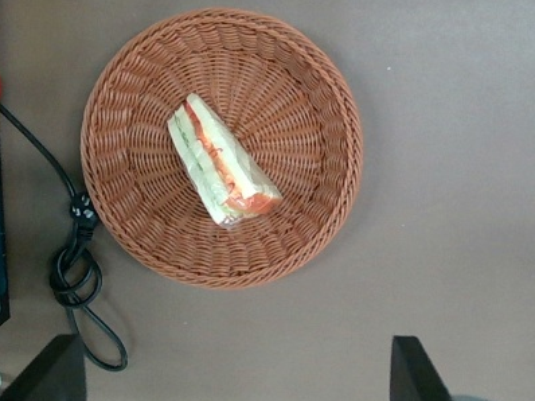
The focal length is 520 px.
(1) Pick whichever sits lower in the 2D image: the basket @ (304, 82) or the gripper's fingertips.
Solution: the gripper's fingertips
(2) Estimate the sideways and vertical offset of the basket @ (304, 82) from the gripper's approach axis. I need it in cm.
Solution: 4.0 cm to the right / 8.5 cm up
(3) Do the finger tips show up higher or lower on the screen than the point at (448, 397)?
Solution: higher
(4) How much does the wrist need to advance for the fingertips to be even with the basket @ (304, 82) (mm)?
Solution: ~414 mm
